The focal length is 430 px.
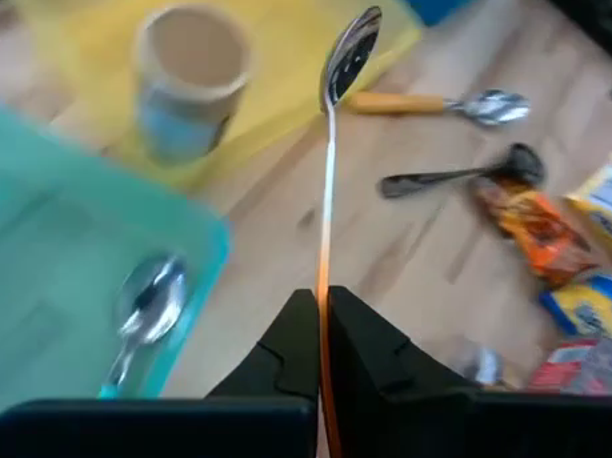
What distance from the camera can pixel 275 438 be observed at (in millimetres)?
36

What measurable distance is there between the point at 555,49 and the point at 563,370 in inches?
15.59

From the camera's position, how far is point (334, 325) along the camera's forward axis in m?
0.09

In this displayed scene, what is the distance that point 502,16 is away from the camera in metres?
0.52

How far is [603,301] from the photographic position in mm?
373

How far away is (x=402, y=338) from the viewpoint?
78mm

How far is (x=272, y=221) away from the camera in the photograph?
1.060 ft

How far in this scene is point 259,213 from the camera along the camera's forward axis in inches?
12.63

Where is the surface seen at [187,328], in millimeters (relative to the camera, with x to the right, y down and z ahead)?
(-75, 63, 267)

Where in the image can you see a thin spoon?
(342, 79)

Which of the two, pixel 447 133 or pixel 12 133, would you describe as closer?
pixel 12 133

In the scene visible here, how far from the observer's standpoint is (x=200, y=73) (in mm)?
213

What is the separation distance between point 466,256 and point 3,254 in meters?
0.35

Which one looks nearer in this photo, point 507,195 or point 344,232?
point 344,232

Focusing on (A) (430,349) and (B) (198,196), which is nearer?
(B) (198,196)

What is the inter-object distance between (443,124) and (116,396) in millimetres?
361

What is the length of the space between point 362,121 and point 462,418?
36.8 centimetres

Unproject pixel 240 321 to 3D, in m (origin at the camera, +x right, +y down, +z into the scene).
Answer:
(-0.044, 0.063, 0.289)
